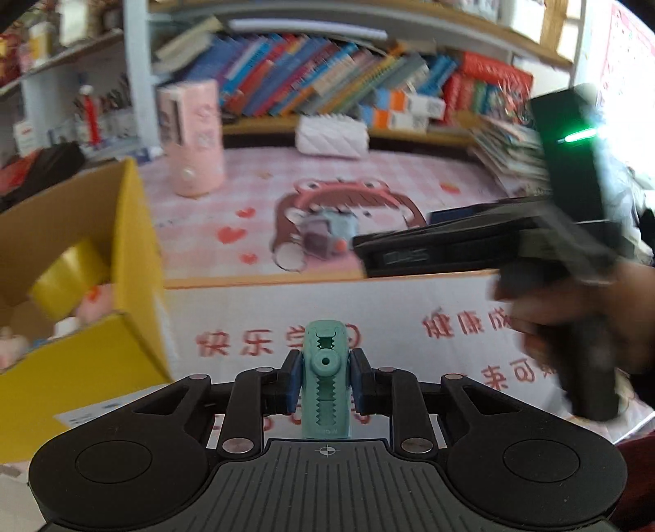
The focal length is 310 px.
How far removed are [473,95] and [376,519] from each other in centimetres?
84.1

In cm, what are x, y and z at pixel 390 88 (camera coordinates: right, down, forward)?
(13.0, -41.2, 54.6)

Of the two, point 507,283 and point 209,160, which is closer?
point 507,283

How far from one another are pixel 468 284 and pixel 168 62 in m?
0.66

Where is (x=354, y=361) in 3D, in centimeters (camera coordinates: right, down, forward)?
(1.0, 3.1, 11.7)

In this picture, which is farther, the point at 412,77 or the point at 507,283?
the point at 412,77

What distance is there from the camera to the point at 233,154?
1.715 feet

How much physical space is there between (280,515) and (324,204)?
0.39 meters

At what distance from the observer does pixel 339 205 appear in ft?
1.33

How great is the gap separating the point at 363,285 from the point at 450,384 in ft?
0.71

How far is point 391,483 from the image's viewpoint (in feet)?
0.16

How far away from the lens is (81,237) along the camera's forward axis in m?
0.25

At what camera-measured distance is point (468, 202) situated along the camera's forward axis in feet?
1.47

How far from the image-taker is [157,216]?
367mm

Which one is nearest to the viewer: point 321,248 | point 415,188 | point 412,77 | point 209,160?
point 321,248

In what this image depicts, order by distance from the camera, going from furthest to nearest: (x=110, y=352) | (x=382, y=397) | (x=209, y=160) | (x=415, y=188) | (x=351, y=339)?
(x=415, y=188)
(x=209, y=160)
(x=351, y=339)
(x=110, y=352)
(x=382, y=397)

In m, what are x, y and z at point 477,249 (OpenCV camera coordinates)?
(0.069, -0.015, 0.130)

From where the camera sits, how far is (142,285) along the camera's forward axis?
0.549 ft

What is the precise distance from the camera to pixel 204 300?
27.1cm

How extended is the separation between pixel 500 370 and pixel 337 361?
0.20m

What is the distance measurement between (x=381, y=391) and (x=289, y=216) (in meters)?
0.32

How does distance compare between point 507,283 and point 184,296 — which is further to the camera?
point 184,296

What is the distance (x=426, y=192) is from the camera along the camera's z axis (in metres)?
0.46
